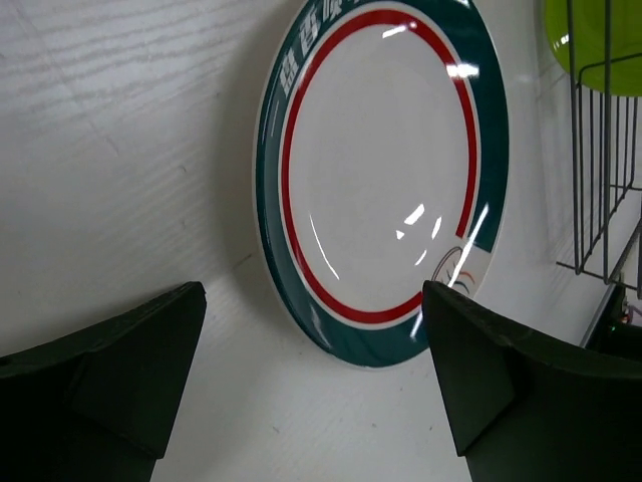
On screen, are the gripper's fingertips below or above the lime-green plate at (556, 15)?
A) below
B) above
A

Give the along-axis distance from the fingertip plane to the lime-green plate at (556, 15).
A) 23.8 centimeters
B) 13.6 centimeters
A

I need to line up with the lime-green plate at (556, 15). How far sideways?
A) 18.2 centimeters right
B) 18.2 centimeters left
A

